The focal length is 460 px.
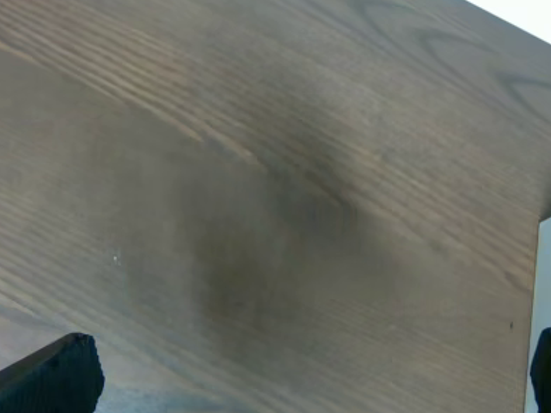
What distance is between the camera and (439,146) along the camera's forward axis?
0.46 m

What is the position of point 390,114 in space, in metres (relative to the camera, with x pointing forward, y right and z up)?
(0.460, 0.118, 0.095)

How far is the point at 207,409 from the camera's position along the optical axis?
329 mm

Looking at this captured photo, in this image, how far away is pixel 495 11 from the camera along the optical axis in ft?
1.81

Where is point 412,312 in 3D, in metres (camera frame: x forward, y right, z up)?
(0.384, 0.117, -0.090)

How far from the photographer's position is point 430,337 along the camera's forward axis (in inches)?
14.93

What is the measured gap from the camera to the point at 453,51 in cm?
51.3

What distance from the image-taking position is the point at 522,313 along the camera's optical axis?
0.40 metres

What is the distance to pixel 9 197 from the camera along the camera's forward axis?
0.36 metres

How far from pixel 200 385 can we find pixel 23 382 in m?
0.27

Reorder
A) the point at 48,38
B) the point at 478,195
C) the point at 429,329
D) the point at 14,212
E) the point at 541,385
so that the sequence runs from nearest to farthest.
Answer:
the point at 541,385 → the point at 14,212 → the point at 429,329 → the point at 48,38 → the point at 478,195

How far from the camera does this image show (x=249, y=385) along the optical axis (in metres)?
0.34

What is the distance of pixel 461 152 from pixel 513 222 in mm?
87

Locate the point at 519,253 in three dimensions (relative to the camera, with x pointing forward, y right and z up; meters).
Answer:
(0.427, 0.236, -0.046)

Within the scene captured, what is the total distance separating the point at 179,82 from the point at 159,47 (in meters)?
0.04

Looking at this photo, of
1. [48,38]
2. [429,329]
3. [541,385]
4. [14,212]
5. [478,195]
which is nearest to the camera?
[541,385]

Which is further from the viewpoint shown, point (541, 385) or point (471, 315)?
point (471, 315)

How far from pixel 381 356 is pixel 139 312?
19.1cm

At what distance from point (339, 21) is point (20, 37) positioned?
0.31 meters

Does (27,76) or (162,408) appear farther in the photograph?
(27,76)

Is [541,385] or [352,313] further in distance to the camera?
[352,313]

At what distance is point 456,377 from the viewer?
14.59 inches

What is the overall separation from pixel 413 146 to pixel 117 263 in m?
0.29
